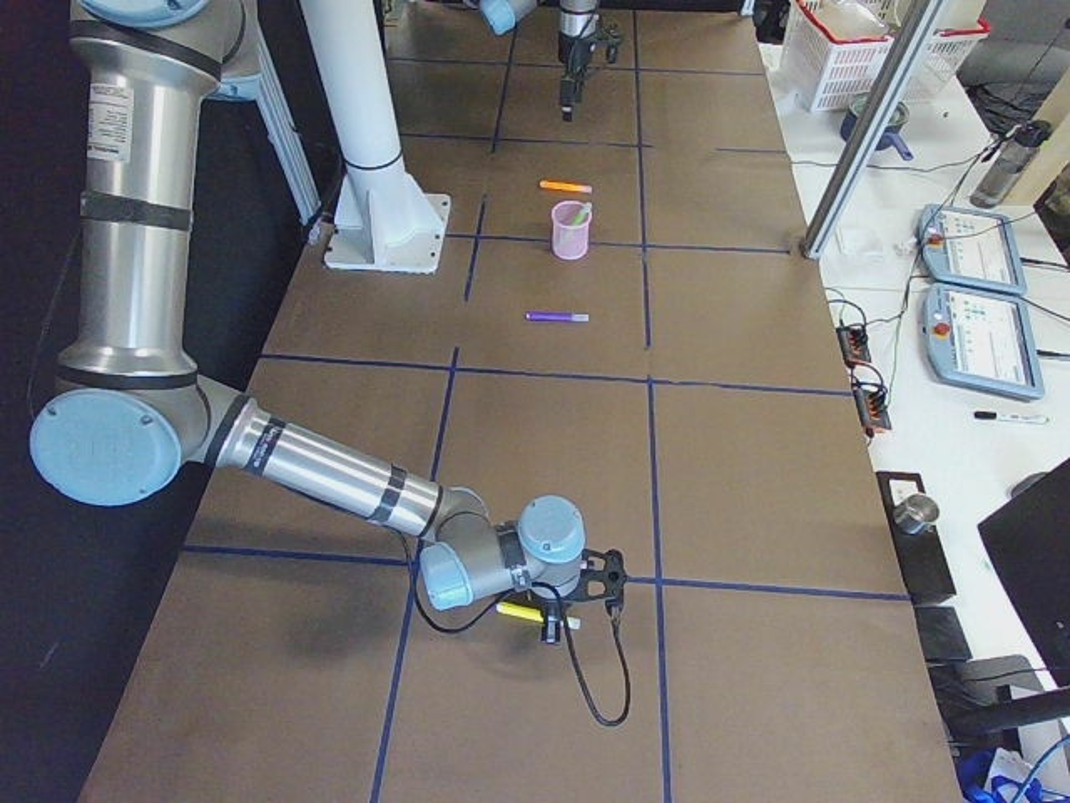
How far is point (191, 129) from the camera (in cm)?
56.7
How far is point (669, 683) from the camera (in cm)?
91.9
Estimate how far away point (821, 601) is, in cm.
98.7
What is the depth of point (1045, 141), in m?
1.567
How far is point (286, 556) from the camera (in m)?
1.031
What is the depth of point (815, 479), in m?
1.115
